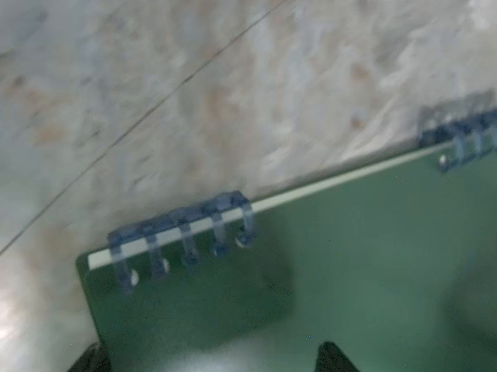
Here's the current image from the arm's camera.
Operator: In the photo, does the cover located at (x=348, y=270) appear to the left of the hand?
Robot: no
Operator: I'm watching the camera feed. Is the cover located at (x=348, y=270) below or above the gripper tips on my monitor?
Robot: above
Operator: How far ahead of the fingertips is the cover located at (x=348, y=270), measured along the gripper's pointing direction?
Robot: 2.7cm
